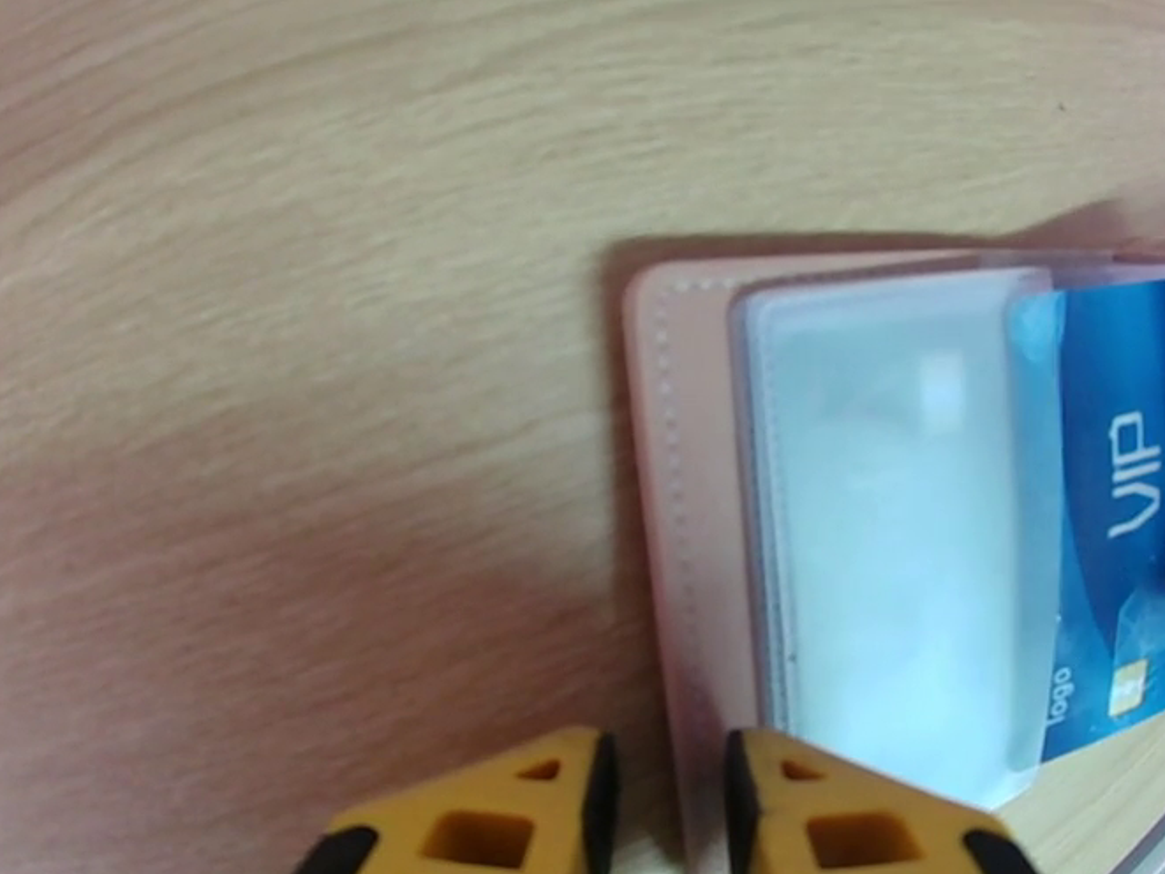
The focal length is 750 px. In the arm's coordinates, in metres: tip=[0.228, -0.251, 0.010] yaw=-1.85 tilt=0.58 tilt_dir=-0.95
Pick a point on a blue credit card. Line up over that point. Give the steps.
Blue credit card: at (1125, 370)
Where the gripper would land: (667, 748)
Error right in the image ≈ 0.073 m
Error up in the image ≈ 0.051 m
Image right, in the arm's axes = (cos(yaw), sin(yaw)) = (cos(-1.85), sin(-1.85)) = (-0.276, -0.961)
Image up, in the arm's axes = (-sin(yaw), cos(yaw)) = (0.961, -0.276)
Move = error right × image right + error up × image up = 0.073 × (-0.276, -0.961) + 0.051 × (0.961, -0.276) = (0.029, -0.084) m
New position = tip + move = (0.228, -0.251) + (0.029, -0.084) = (0.257, -0.335) m
Length of the move = √(0.029² + (-0.084)²) = 0.089 m
Lined up before moving (within 0.02 m)? 0.089 ≥ 0.02, so no
